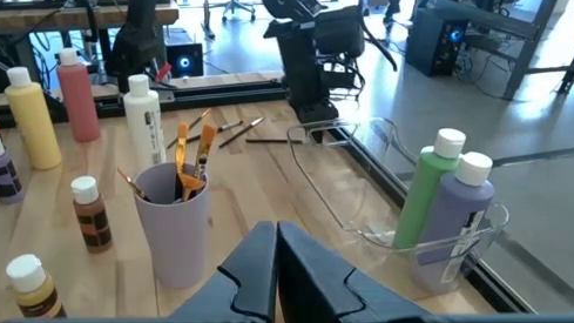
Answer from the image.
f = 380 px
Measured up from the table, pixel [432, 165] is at 14.5 cm.
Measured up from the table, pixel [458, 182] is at 14.5 cm.
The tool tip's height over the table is 28.3 cm.
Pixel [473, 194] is 14.4 cm above the table.
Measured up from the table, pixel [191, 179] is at 12.8 cm.
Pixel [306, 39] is 19.8 cm above the table.
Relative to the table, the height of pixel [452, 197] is 13.6 cm.
